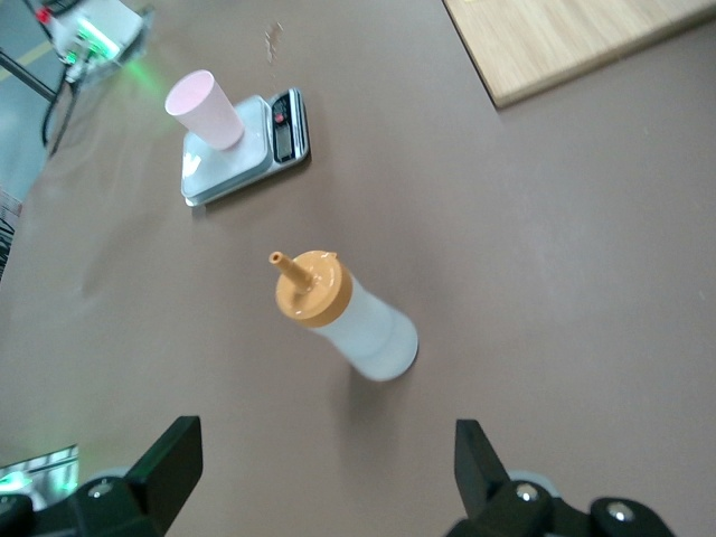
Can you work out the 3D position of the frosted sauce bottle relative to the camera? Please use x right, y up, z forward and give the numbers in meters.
(-0.028, -0.016, 0.293)
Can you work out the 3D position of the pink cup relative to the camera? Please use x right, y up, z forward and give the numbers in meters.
(-0.207, 0.214, 0.545)
